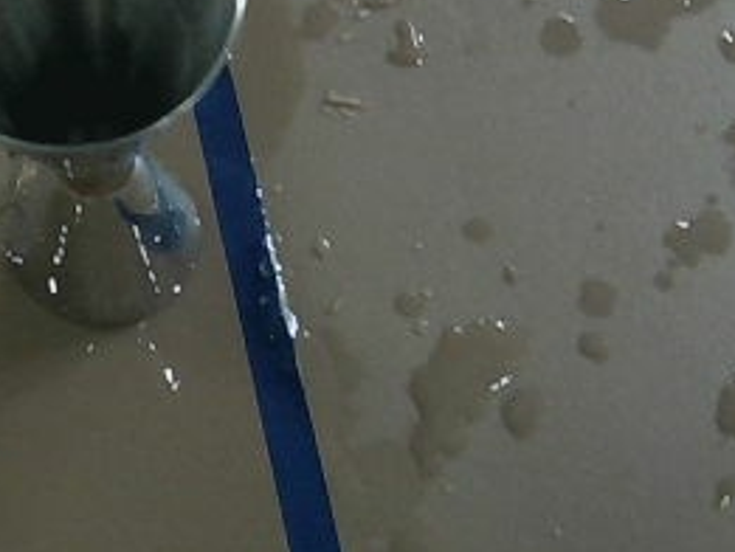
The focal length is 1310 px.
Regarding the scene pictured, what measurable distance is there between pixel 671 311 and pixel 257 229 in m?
0.09

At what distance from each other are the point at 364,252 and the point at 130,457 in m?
0.07

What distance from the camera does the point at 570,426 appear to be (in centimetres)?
28.7

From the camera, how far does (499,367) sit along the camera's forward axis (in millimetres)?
288

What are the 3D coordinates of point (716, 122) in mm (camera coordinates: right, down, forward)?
(79, -35, 311)

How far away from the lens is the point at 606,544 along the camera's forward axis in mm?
281

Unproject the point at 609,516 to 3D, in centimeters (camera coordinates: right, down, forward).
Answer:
(5.0, 5.0, 28.3)

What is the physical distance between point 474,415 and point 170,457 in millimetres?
65

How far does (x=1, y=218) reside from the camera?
11.03 inches

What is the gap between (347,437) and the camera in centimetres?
27.9

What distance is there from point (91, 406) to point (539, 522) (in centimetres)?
9.7

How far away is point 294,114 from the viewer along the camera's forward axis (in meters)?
0.30

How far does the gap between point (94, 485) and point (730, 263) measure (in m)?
0.15

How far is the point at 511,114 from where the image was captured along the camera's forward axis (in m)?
0.30

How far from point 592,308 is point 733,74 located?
0.220 feet

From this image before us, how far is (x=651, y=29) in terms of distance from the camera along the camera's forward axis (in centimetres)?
31.5

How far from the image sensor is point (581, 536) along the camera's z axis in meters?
0.28

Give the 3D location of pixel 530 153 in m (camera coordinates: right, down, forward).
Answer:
(0.036, -0.028, 0.302)
